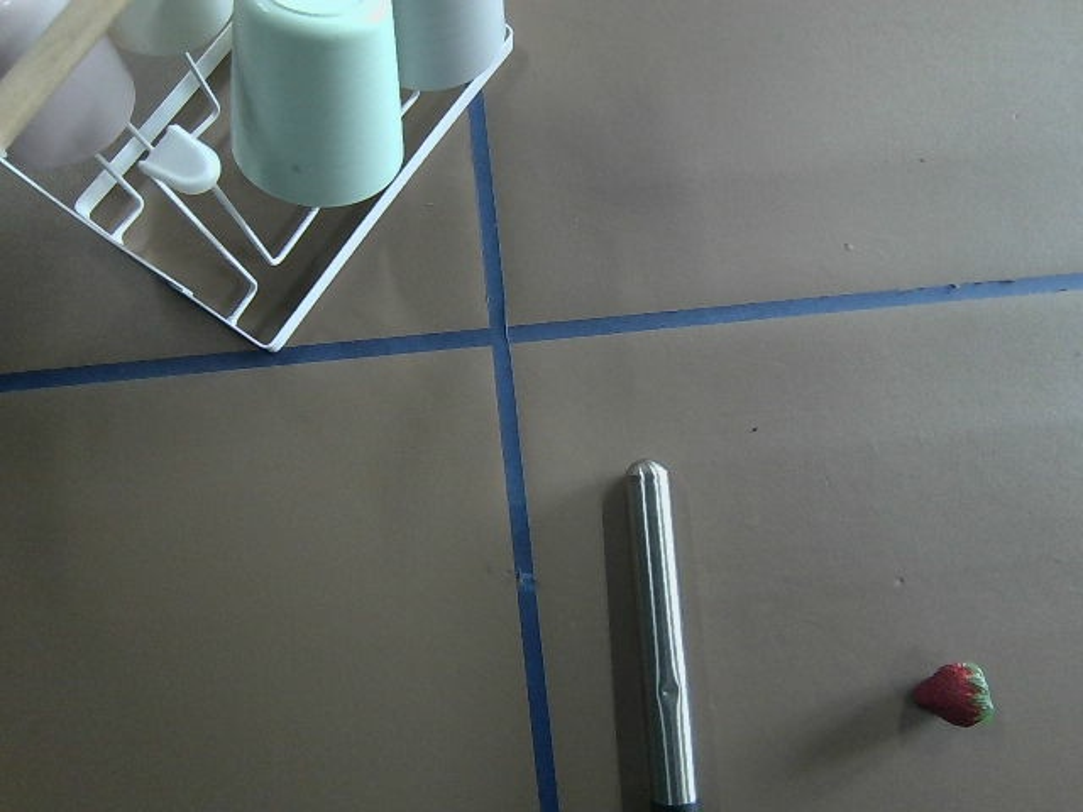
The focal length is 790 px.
**The cup rack located at [305, 254] to the tiny red strawberry located at [956, 694], how far? A rough figure will do.**
Estimated: 41 cm.

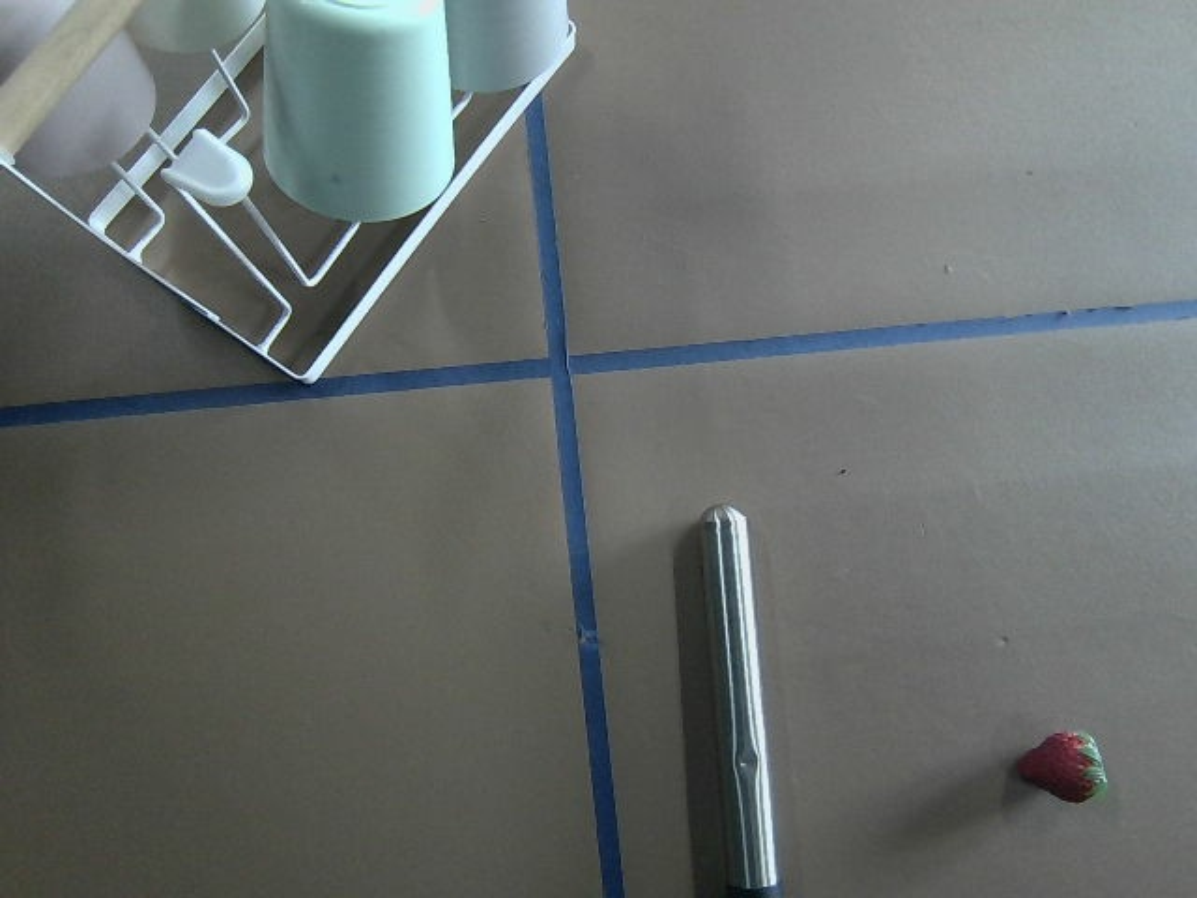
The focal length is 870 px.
**The strawberry located at [1065, 766] to the muddler located at [735, 704], how far? A rough figure will do.**
Estimated: 15 cm.

